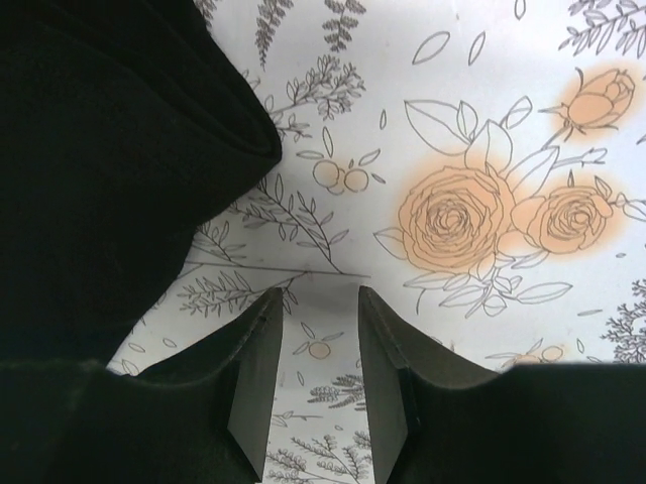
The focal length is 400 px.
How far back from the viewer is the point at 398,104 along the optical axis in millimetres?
125

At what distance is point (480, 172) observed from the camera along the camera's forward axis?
0.437 feet

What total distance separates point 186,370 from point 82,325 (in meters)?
0.11

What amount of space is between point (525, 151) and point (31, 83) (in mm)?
155

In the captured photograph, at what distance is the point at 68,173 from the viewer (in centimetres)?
12.9

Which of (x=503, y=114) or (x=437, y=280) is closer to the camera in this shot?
(x=503, y=114)

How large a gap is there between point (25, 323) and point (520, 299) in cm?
19.5

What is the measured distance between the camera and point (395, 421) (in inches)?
2.81

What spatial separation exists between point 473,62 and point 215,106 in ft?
0.26

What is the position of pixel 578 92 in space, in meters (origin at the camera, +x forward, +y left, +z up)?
(0.121, -0.079, 0.048)

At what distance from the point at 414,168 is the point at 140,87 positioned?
0.292ft

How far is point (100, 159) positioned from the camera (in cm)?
12.7

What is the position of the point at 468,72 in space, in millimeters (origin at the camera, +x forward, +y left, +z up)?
(120, -44, 53)

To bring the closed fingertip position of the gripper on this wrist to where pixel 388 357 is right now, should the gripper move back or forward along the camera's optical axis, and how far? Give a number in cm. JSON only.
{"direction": "back", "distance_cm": 6.7}

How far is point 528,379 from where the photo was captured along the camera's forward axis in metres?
0.03

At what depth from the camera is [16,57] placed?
0.11 metres

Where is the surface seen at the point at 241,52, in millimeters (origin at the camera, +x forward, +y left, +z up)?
(119, 25, 59)

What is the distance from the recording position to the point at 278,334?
13.1 centimetres

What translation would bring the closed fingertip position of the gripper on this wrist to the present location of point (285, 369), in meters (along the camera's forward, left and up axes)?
(0.026, 0.016, -0.035)

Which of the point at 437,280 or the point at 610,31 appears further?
the point at 437,280

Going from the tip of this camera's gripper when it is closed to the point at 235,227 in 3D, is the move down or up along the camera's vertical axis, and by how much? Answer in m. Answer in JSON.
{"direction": "up", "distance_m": 0.026}

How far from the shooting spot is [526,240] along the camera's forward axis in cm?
14.4

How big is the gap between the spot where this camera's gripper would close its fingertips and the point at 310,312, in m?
0.01

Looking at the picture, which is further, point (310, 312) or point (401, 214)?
point (310, 312)

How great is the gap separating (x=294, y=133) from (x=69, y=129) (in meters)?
0.07
